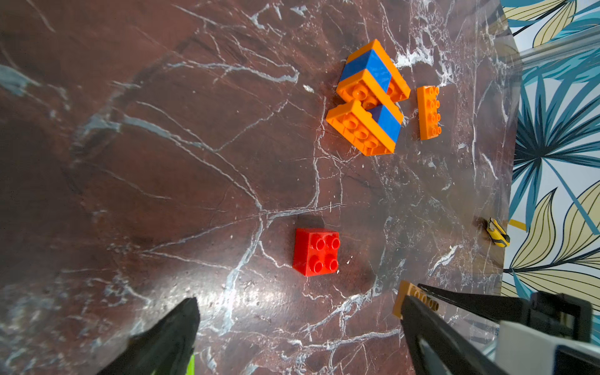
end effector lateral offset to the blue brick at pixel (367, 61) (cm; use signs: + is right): +6
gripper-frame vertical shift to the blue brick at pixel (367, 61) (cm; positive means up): +10
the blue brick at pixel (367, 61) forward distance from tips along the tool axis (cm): 14
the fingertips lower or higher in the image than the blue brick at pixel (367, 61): lower
